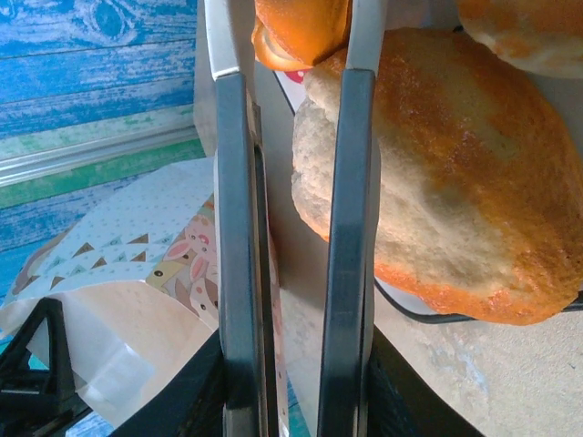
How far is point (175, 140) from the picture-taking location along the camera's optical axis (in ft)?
2.557

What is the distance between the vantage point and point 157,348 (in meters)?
0.327

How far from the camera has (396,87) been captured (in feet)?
0.376

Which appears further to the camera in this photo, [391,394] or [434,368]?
[434,368]

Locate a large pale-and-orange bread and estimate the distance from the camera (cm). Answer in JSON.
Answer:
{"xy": [455, 182], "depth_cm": 10.1}

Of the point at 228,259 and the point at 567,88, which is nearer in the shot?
the point at 228,259

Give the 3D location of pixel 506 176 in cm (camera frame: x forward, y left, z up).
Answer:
(9.7, -5.9, 1.1)

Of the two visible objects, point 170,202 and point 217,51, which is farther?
point 170,202

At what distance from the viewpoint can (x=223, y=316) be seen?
7.7 cm

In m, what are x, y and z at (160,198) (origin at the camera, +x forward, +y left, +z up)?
(0.328, 0.120, 0.017)

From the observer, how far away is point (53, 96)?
56.1 cm

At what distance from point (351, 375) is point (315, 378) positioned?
0.478 meters

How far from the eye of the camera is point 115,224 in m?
0.295

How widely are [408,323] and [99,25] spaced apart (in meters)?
0.514

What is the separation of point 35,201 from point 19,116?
18.0cm

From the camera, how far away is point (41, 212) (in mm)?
687

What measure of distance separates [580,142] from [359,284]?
9.0 centimetres

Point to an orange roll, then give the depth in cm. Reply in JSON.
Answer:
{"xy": [301, 32], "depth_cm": 12.9}

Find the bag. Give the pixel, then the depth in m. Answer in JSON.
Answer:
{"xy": [118, 246], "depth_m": 0.265}

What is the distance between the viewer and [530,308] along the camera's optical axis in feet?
0.349
